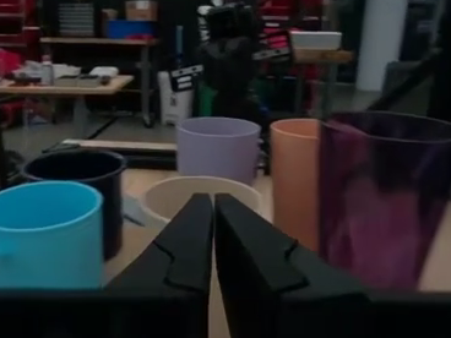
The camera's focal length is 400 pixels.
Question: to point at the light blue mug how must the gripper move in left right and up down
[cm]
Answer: left: 11.0, down: 10.4

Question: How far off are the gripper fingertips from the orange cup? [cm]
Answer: 25.9

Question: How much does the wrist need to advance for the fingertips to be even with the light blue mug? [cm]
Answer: 12.3

